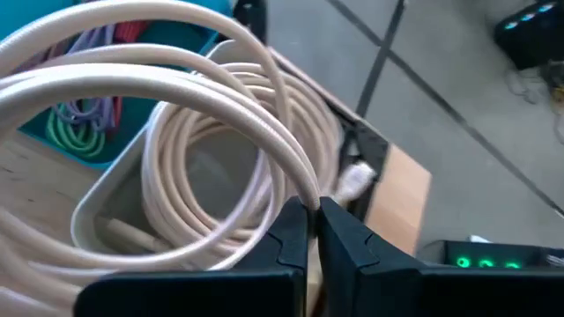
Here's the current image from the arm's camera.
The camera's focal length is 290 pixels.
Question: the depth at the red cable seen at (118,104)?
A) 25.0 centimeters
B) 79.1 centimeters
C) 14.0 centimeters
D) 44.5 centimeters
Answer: A) 25.0 centimeters

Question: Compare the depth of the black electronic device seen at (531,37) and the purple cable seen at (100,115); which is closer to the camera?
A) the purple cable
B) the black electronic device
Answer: A) the purple cable

